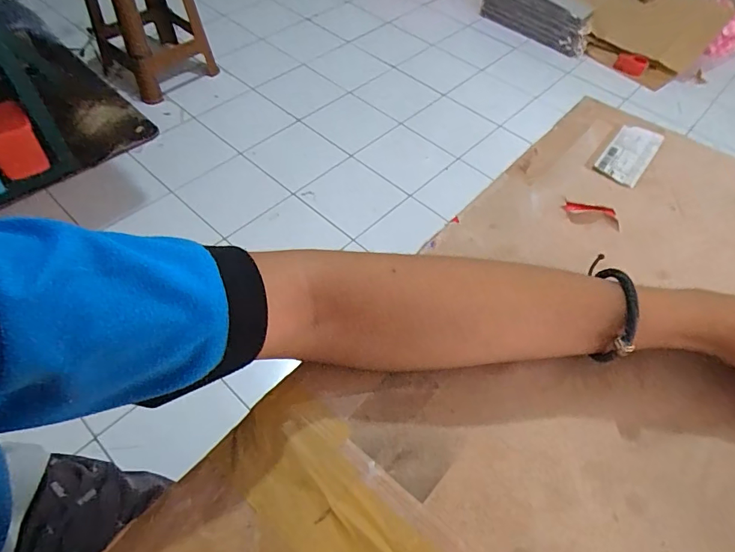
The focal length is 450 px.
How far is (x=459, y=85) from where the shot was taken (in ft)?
6.931

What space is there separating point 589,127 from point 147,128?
1.968m

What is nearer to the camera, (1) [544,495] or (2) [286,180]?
(1) [544,495]

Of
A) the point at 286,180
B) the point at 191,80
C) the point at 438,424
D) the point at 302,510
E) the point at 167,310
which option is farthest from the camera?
the point at 191,80

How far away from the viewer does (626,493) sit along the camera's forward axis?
246 mm

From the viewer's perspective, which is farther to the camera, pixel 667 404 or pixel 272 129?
pixel 272 129

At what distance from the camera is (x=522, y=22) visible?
2341 mm

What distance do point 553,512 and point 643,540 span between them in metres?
0.047

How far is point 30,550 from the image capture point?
402 millimetres

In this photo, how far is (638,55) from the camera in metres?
2.308

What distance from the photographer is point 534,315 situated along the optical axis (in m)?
0.257

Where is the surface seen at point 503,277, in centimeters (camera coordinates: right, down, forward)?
(8.0, 0.1, 26.4)

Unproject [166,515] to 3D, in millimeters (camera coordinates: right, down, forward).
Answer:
(-107, 127, 238)

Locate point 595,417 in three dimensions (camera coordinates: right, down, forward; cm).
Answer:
(13.7, 8.5, 26.9)

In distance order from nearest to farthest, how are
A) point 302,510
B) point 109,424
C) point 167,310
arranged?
point 167,310 → point 302,510 → point 109,424

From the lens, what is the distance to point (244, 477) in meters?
0.248

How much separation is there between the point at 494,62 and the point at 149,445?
224.1 centimetres

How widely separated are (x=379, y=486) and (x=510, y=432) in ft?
0.272

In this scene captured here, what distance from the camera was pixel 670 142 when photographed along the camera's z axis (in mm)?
448

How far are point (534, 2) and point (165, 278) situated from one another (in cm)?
266.0

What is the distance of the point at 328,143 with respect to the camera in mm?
1794

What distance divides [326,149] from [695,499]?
168.5 cm
